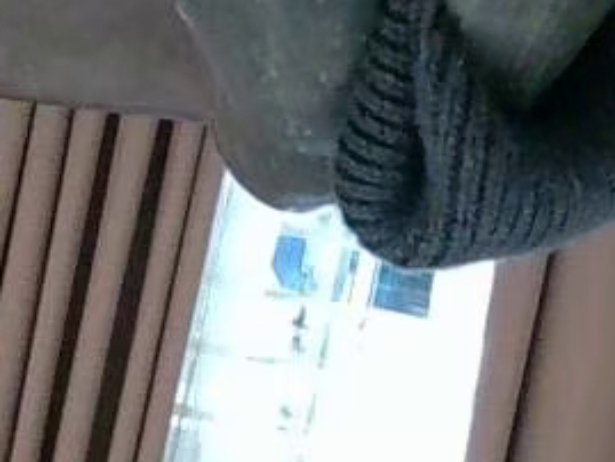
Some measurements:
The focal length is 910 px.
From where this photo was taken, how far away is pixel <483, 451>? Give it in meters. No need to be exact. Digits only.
1.1
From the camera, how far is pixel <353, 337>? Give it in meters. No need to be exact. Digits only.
1.2
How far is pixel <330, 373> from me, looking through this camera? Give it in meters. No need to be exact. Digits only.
1.2
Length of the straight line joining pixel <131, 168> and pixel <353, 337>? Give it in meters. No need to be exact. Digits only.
0.4
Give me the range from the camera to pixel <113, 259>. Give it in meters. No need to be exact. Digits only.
1.2
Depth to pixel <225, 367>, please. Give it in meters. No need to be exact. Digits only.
1.2
